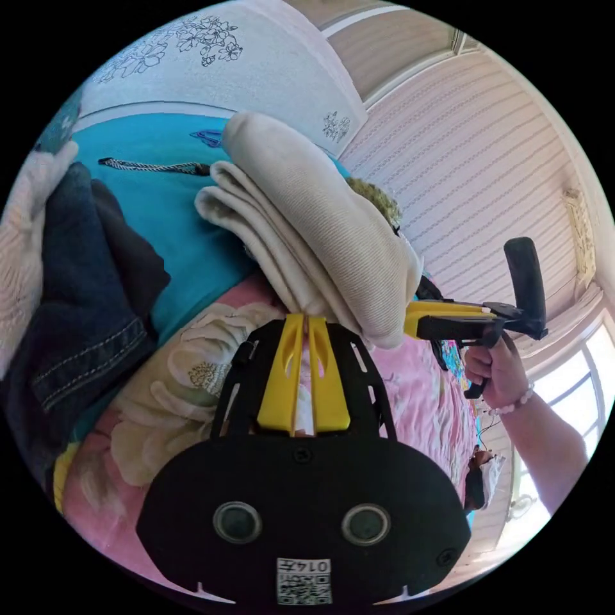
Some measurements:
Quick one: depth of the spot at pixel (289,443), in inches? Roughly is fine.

2in

